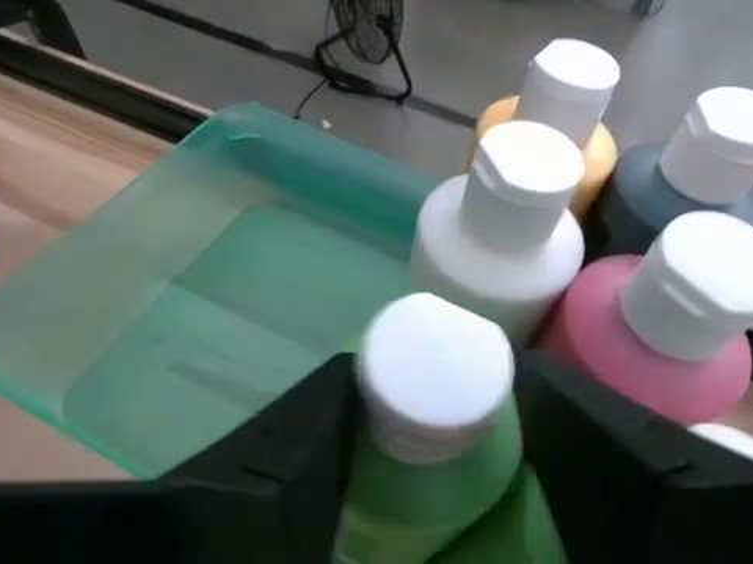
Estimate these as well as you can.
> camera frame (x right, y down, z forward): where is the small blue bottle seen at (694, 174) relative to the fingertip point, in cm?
[7.8, -5.1, 4.1]
